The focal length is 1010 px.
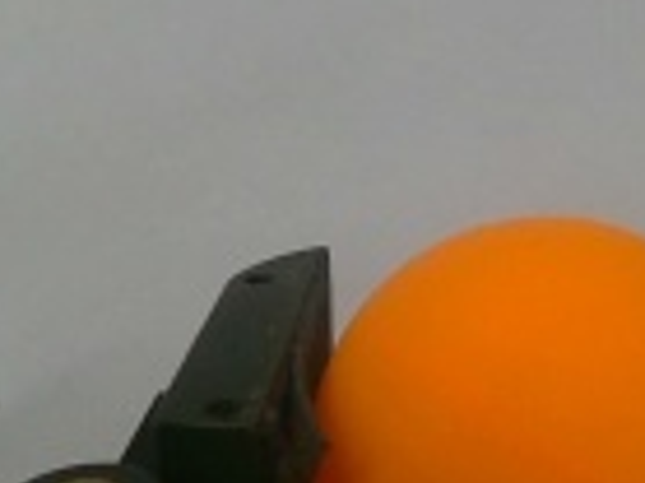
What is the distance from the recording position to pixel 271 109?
0.587ft

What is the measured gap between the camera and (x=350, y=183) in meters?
0.170

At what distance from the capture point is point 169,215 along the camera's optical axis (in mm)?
166

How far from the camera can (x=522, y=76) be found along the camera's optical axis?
18.3cm

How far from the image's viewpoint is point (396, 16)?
0.191 metres

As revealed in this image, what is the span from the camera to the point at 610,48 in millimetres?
187

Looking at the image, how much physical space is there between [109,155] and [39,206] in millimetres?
14

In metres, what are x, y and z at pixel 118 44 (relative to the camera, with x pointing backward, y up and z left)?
(-0.187, 0.035, 0.036)

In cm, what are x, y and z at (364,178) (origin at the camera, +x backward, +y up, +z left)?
(-17.0, 1.0, -0.7)

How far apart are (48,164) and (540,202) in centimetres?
8.1

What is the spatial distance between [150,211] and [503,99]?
6.4cm

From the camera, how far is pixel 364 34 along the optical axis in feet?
0.619

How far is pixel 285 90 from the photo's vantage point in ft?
0.594

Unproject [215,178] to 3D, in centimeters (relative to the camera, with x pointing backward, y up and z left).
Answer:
(-17.1, 1.0, 1.7)

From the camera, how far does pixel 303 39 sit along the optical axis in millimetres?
188
